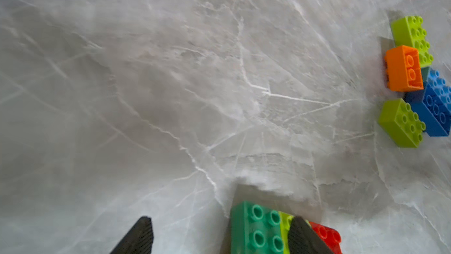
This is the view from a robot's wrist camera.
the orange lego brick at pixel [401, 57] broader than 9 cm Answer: no
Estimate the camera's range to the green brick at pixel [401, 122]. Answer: 24 cm
